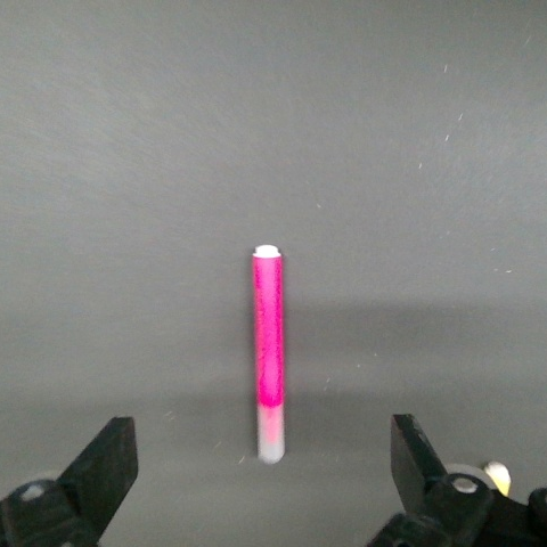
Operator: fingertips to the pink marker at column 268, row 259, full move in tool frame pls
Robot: Left 0.2 inches, up 2.5 inches and forward 4.2 inches.
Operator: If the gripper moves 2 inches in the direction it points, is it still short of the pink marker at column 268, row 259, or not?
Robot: Yes.
